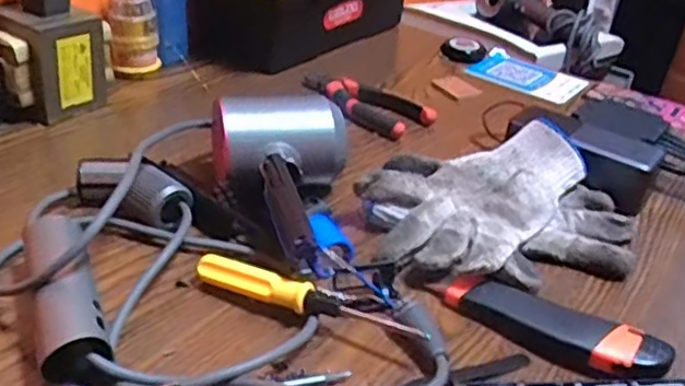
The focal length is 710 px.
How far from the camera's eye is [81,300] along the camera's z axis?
1.356ft

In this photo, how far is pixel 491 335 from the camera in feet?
1.537

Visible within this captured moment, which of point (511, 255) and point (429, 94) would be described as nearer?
point (511, 255)

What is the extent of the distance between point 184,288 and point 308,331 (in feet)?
0.318

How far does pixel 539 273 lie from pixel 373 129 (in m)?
0.256

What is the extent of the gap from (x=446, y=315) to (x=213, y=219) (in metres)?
0.185

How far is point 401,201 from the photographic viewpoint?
0.552 metres

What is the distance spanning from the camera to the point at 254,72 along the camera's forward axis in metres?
0.830

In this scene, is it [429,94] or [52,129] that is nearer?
[52,129]

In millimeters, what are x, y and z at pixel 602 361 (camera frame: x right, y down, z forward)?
(159, 103, 436)

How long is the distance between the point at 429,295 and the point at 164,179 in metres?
0.215

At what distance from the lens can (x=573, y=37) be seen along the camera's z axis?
114.7 centimetres

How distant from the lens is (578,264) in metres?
0.533

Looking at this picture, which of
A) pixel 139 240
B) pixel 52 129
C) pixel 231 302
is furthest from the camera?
pixel 52 129

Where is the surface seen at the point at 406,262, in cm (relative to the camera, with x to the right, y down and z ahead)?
(4.6, 5.0, 50.9)

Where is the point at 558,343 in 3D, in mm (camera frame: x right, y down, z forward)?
(136, 95, 448)

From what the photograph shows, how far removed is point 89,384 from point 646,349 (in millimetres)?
334

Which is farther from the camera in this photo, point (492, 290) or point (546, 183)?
point (546, 183)

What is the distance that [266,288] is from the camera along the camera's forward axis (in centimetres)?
46.1

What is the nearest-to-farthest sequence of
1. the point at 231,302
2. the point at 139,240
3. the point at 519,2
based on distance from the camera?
the point at 231,302
the point at 139,240
the point at 519,2

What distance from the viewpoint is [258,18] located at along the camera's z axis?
2.567 ft

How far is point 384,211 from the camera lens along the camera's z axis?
0.550 meters

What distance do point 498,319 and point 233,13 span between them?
487 mm
